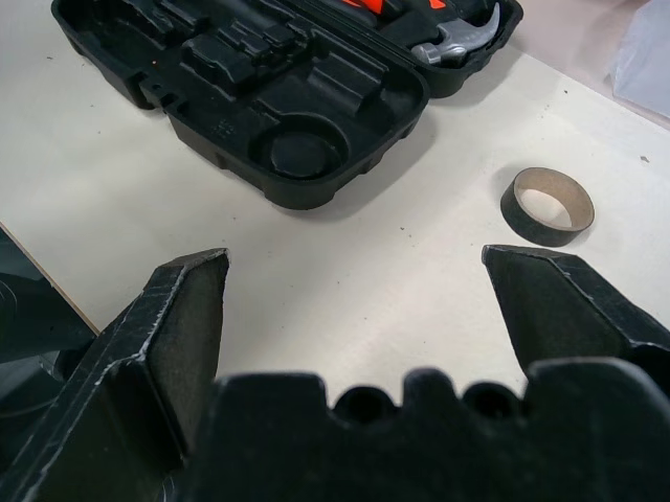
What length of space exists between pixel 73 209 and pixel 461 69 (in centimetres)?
27.9

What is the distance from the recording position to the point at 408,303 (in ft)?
0.752

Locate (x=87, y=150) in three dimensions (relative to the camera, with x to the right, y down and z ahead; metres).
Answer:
(-0.153, -0.063, 0.259)

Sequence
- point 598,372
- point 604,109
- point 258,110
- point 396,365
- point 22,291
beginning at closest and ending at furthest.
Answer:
point 598,372 → point 396,365 → point 258,110 → point 604,109 → point 22,291

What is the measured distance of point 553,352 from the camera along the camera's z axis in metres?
0.075

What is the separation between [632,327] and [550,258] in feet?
0.064

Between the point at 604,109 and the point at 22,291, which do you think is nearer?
the point at 604,109

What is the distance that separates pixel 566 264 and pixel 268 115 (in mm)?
225

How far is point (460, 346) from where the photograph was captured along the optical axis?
0.219m

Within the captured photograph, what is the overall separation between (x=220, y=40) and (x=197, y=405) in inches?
11.85

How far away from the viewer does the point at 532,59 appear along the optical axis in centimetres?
37.4

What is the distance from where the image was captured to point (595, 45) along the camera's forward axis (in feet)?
1.287

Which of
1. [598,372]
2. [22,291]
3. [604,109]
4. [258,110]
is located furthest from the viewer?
[22,291]

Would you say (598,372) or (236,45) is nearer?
(598,372)

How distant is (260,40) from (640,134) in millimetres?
307

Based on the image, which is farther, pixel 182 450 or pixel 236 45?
pixel 236 45

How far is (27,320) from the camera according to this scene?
453mm

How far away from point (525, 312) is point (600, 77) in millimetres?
382

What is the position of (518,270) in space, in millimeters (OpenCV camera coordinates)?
(40, 4, 87)

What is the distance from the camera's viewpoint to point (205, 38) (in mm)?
292

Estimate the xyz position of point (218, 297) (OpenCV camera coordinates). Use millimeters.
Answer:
(-25, 11, 94)

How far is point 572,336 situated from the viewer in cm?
7.0

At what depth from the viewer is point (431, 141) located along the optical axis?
300mm
